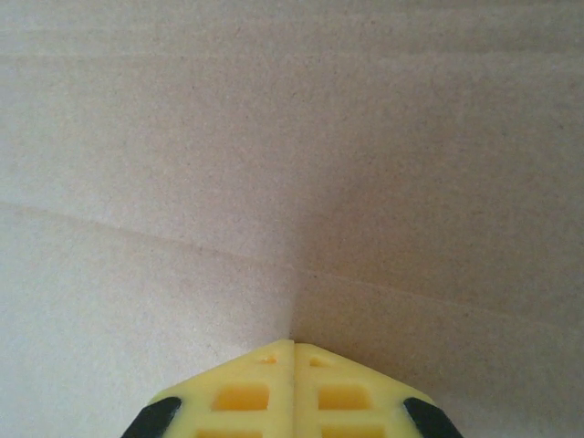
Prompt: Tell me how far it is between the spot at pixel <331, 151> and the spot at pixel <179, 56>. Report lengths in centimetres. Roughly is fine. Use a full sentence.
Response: The segment joining the spot at pixel <331, 151> and the spot at pixel <179, 56> has a length of 4 centimeters.

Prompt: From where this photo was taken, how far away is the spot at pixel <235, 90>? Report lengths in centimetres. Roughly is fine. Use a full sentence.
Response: The photo places the spot at pixel <235, 90> at a depth of 8 centimeters.

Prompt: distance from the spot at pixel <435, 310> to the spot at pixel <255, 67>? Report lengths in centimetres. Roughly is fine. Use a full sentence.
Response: Between the spot at pixel <435, 310> and the spot at pixel <255, 67>, the distance is 6 centimeters.

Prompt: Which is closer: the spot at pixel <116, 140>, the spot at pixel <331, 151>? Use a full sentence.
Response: In the depth comparison of the spot at pixel <116, 140> and the spot at pixel <331, 151>, the closer one is the spot at pixel <331, 151>.

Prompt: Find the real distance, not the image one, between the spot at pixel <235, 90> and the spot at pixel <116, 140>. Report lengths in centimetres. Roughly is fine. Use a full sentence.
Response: Going straight from the spot at pixel <235, 90> to the spot at pixel <116, 140> covers 4 centimeters.

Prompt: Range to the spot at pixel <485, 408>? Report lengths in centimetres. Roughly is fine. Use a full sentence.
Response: Relative to the camera, the spot at pixel <485, 408> sits at a depth of 8 centimeters.

